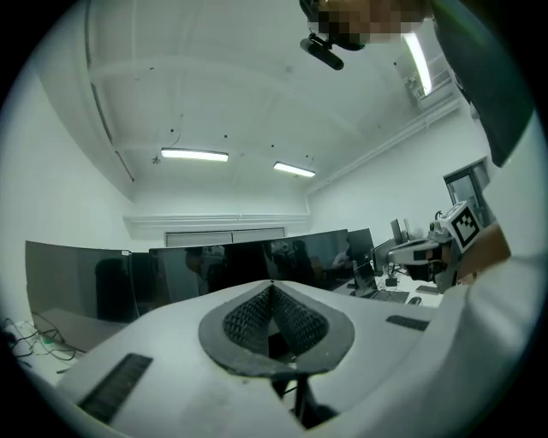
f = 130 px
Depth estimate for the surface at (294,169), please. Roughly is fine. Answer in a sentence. That's 2.8 meters.
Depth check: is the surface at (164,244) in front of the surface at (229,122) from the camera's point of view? nope
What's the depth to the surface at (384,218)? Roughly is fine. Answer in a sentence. Its depth is about 2.5 meters.
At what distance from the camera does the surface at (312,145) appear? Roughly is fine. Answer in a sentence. The depth is 2.9 meters.
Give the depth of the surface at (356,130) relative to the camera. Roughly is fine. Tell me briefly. Around 2.3 meters.
